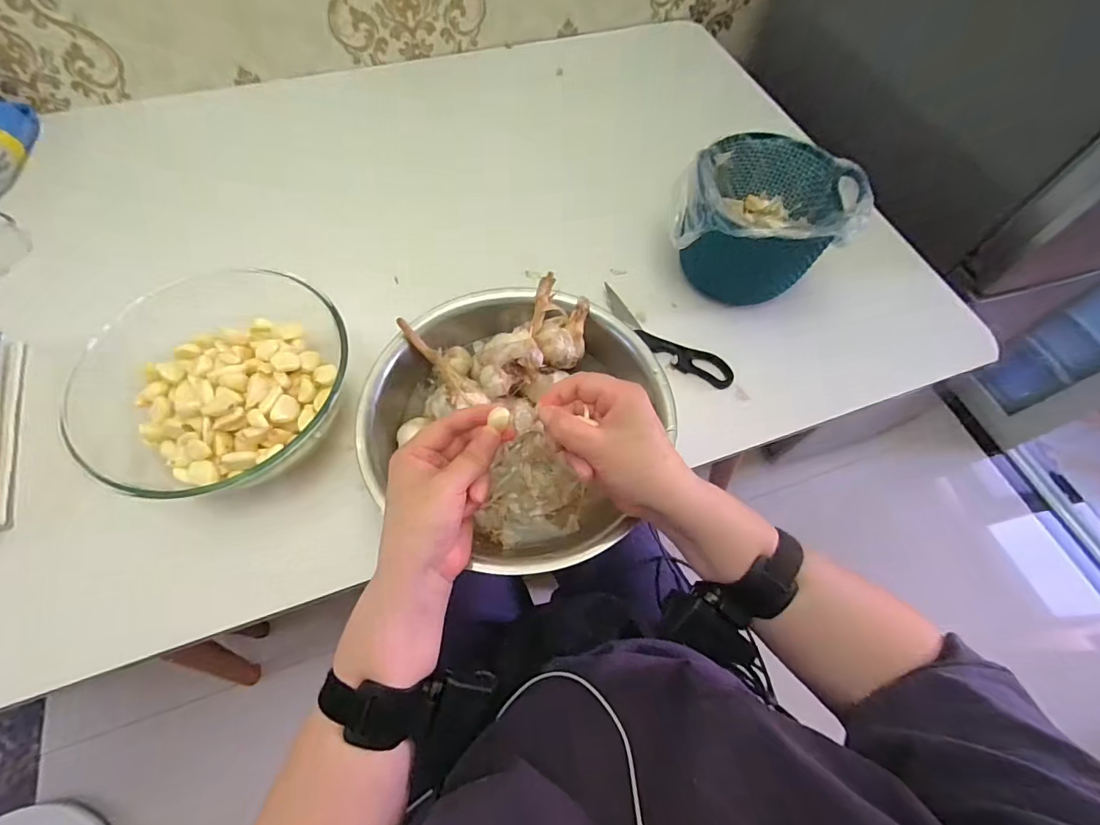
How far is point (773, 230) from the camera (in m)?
0.460
